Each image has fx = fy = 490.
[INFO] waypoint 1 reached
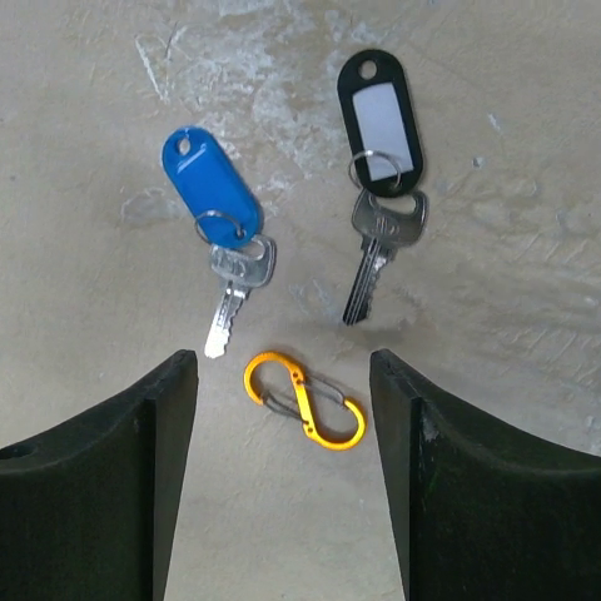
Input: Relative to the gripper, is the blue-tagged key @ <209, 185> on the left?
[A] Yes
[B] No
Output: A
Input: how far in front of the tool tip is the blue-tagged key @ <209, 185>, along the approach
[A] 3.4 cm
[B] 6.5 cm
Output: B
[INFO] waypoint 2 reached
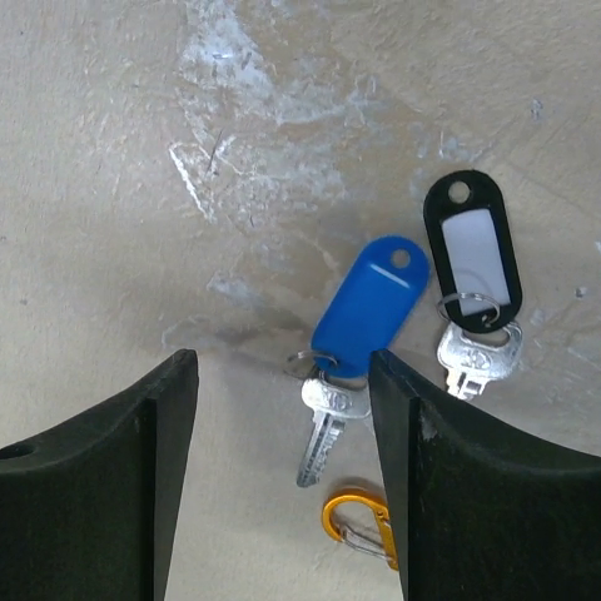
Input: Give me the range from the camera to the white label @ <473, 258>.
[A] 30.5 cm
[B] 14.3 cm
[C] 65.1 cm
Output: B
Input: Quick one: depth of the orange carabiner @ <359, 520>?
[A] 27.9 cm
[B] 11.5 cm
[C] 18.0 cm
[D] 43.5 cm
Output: C
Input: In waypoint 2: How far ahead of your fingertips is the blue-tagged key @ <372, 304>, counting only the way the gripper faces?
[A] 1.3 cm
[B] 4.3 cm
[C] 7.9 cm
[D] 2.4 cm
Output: A
